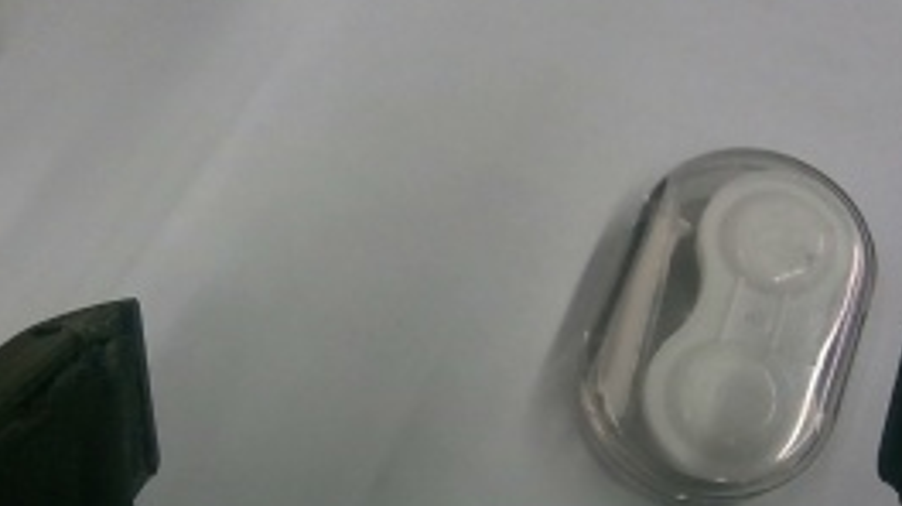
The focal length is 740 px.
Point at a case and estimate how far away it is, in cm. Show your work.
Pixel: (722, 343)
Edge pixels: (666, 500), (765, 151)
Size in pixels = sqrt((765 - 666)**2 + (500 - 151)**2) = 363 px
True size ~ 6.4 cm
Distance = focal length * true size / size in pixels = 740 * 6.4 / 363 = 13.0 cm
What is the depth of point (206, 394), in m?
0.14
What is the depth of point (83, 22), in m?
0.18
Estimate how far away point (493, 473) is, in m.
0.13
